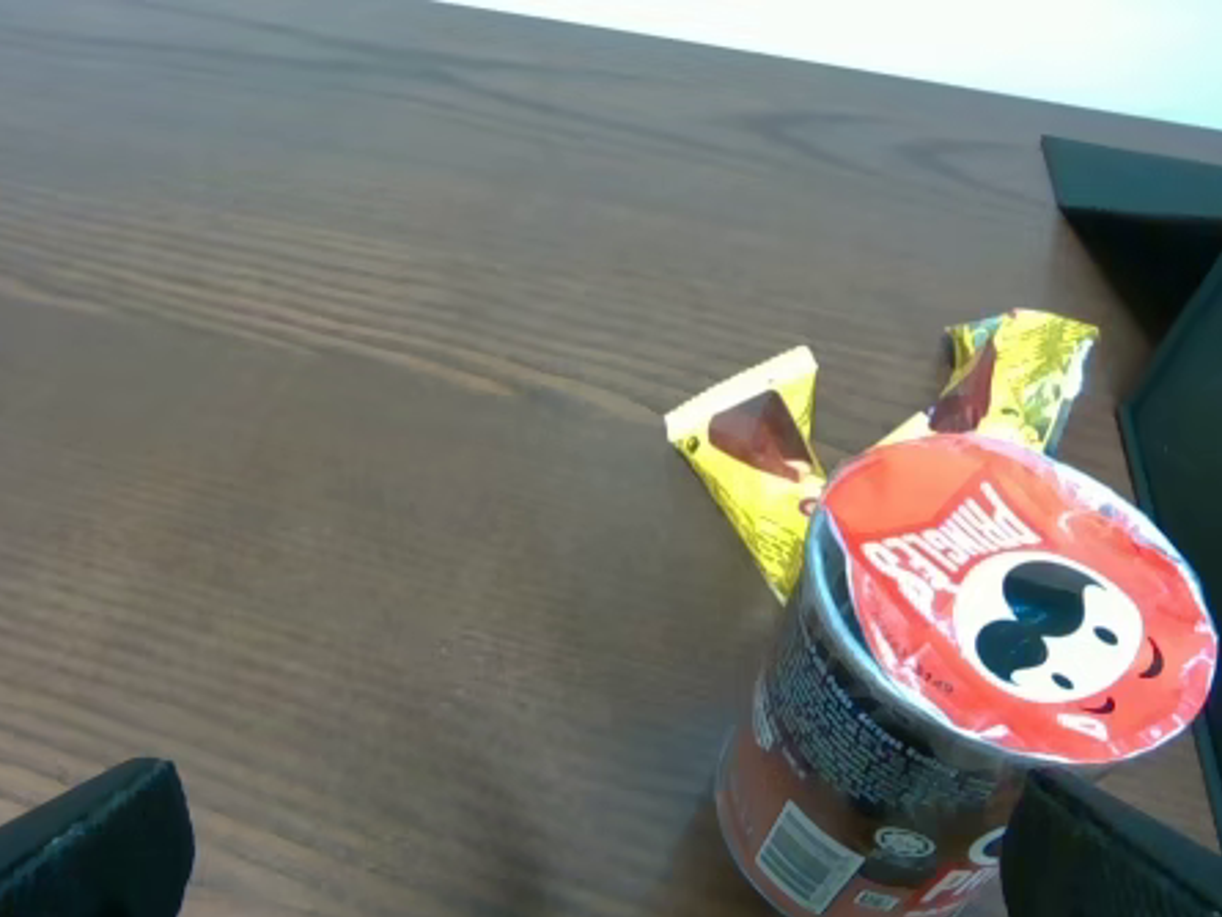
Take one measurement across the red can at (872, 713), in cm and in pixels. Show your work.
Actual span ≈ 11.4 cm
Edges: (725, 837), (1126, 503)
Span in the image = √((1126 - 725)² + (837 - 503)²) = 522 px
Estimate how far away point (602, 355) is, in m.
0.344
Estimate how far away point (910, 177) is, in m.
0.459
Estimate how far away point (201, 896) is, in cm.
20.5
